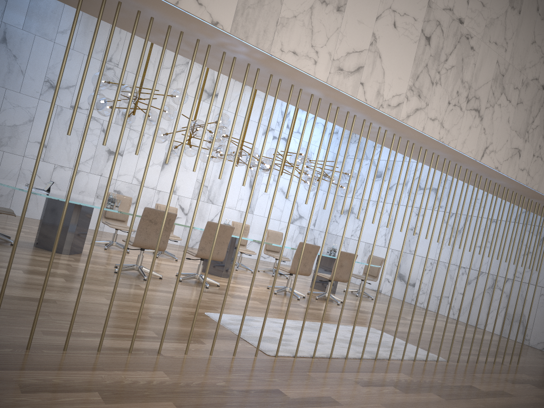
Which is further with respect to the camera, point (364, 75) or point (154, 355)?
point (364, 75)

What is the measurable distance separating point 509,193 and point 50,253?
6814 mm

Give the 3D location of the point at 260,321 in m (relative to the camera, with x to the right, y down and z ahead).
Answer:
(-0.14, 1.41, 5.65)

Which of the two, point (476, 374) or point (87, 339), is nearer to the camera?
point (87, 339)

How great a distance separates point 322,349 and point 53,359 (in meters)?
2.83

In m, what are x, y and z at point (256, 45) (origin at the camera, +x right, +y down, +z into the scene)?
(-0.12, -1.21, 3.60)

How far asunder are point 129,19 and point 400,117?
2633 millimetres

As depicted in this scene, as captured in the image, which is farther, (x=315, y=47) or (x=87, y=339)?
(x=315, y=47)

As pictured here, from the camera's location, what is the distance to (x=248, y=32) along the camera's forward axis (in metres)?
3.54

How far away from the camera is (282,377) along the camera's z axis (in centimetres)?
391

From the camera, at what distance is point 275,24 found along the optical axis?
368cm

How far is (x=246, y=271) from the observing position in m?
10.3

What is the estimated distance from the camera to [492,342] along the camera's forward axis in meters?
8.90

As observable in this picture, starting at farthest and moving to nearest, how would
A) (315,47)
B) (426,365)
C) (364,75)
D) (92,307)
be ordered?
(426,365) → (92,307) → (364,75) → (315,47)

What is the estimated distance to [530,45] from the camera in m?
5.85

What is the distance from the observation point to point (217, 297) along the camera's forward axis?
6.57 m

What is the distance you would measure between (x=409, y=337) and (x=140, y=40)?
28.5ft

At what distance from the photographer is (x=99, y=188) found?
10.9 meters

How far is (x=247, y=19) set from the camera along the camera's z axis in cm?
353

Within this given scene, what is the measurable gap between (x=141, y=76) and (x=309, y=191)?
8.06 meters

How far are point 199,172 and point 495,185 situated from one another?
7748 mm

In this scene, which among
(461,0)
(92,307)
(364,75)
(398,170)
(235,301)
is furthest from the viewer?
(398,170)

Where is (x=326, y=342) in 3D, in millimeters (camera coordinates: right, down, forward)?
(634, 1603, 5436)
